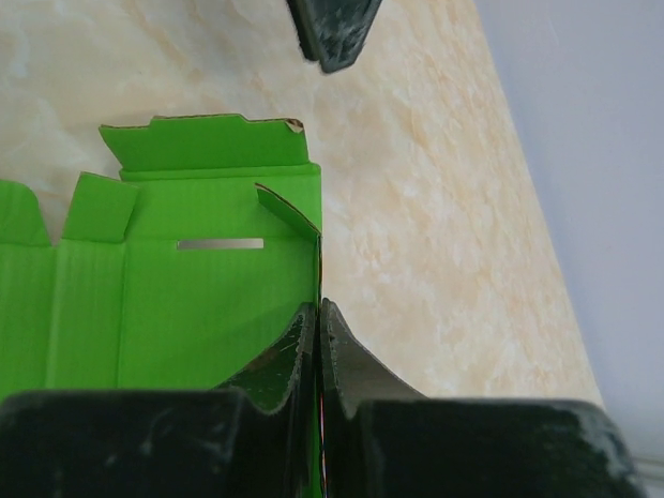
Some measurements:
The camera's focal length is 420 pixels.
**Question:** Depth order question: does the green sheet at column 202, row 285 come after the point at column 623, row 272 going away from the camera?
**Answer:** nope

**Question:** Depth order question: does the point at column 429, row 152 come after the point at column 605, row 368 going away from the camera?
**Answer:** nope

**Question:** Depth order question: does the point at column 111, row 362 come after the point at column 647, row 55 going away from the camera?
**Answer:** nope

**Question:** Depth order question: does the point at column 199, row 169 come after the point at column 74, row 371 going away from the camera?
**Answer:** yep

